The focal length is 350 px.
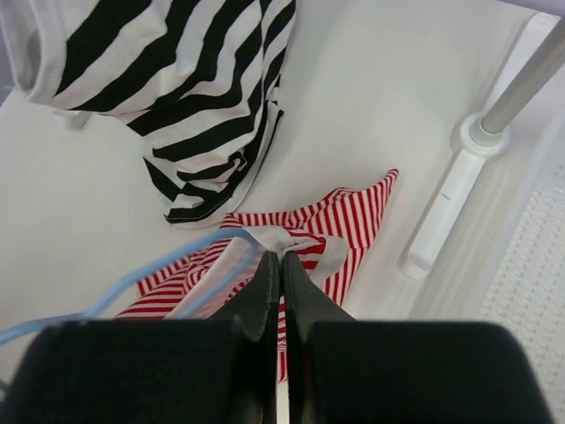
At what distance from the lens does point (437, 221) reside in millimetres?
376

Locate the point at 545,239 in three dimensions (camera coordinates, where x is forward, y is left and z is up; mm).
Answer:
(374, -283, -26)

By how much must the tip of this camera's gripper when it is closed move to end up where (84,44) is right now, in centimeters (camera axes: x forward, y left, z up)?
(7.1, 12.8, 13.0)

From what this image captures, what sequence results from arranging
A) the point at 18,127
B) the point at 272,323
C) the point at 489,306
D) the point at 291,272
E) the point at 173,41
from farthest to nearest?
the point at 18,127 > the point at 489,306 > the point at 173,41 > the point at 291,272 > the point at 272,323

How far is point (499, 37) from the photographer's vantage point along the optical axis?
44.8cm

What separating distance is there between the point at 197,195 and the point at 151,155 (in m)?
0.075

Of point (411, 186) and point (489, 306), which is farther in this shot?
point (411, 186)

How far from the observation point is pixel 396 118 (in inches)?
17.02

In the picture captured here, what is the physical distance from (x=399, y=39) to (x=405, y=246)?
0.926 ft

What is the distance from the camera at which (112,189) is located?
0.443 meters

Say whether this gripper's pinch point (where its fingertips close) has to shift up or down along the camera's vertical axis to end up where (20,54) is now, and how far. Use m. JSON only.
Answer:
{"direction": "up", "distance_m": 0.120}

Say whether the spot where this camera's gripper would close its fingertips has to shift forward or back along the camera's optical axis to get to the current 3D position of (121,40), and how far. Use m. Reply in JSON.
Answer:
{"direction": "forward", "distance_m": 0.085}

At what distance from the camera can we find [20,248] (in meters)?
0.435

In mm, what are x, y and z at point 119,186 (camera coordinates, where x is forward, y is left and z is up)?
(444, 215, 37)

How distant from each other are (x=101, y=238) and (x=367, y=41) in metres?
0.433

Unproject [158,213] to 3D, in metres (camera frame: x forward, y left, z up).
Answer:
(0.429, 0.159, 0.003)

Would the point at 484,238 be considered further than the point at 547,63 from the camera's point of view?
Yes

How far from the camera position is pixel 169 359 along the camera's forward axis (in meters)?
0.032

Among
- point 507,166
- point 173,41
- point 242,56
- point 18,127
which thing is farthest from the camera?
point 18,127

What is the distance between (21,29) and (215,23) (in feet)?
0.493

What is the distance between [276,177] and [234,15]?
18.0 centimetres

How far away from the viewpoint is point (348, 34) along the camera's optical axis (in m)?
0.471

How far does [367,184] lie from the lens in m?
0.414

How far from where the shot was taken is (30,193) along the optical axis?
45.4cm

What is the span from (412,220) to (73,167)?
17.29 inches

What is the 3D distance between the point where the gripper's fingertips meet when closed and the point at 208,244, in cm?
27.2
